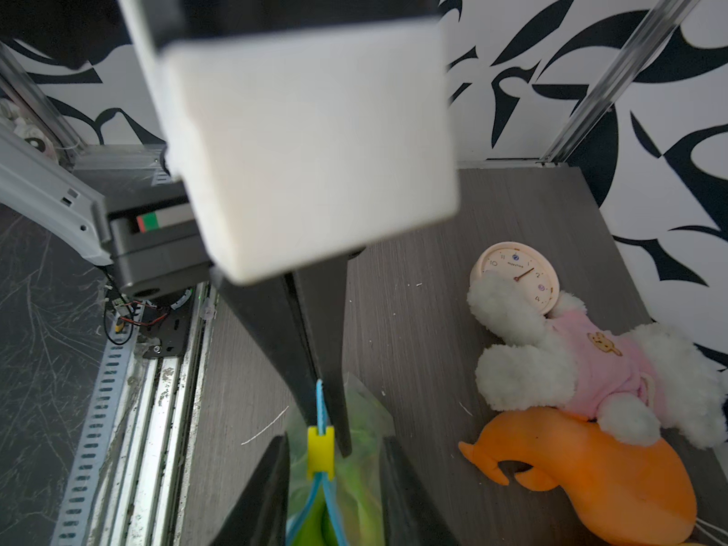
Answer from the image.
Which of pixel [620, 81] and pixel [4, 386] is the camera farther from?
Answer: Pixel [620, 81].
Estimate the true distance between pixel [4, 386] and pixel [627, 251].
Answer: About 99 cm.
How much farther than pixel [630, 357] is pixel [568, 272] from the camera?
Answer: About 16 cm.
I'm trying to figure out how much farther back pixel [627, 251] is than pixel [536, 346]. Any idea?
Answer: About 15 cm.
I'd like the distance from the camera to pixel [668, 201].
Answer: About 51 cm.
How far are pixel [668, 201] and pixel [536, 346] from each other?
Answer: About 33 cm.
